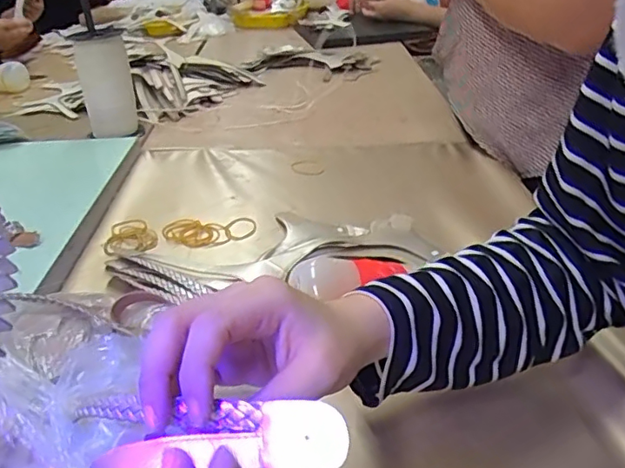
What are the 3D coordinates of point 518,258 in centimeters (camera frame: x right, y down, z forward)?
(13.3, 1.6, 37.7)

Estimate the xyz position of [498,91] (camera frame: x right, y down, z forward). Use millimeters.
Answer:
(226, -176, 703)

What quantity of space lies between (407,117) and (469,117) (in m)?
0.176

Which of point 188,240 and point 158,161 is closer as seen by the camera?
point 188,240

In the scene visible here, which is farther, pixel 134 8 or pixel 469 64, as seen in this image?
pixel 134 8

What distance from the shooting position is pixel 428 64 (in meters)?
1.263

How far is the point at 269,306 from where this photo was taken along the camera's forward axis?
0.249m

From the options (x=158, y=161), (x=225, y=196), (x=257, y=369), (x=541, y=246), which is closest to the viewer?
(x=257, y=369)

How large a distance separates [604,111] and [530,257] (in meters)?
0.100

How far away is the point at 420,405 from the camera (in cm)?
41.2

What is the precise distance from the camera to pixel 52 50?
144.7cm

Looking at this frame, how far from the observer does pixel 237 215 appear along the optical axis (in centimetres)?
64.1

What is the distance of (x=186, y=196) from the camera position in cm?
68.3

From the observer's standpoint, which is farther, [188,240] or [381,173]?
[381,173]

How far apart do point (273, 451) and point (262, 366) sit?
8.0 cm

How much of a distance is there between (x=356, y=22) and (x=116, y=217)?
1038 mm

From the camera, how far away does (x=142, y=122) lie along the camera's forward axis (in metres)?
0.882

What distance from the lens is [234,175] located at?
2.417ft

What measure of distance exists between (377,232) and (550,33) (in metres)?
0.256

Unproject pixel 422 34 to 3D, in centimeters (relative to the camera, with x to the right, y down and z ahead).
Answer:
(26.2, -49.0, 136.9)

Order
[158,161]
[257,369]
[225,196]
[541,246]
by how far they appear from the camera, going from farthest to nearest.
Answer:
[158,161]
[225,196]
[541,246]
[257,369]

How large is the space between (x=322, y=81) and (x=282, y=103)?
0.549 feet

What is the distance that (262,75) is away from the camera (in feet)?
3.791
